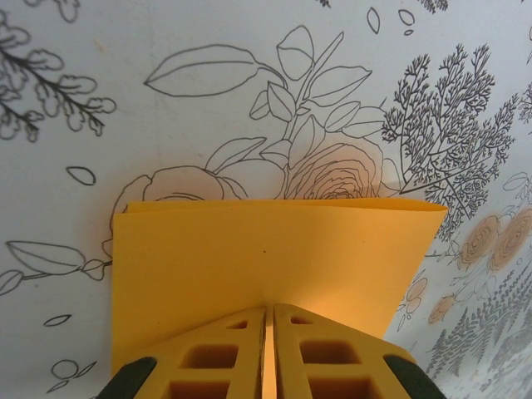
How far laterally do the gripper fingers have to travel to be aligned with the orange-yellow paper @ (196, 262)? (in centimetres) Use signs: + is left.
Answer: +1.6
